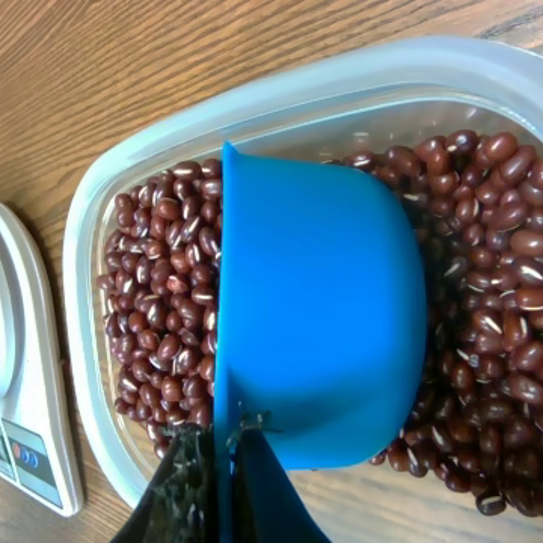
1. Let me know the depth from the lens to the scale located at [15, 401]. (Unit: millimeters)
340 mm
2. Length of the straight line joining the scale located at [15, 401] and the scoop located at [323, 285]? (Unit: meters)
0.309 m
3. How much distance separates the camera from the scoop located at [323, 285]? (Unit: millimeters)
98 mm
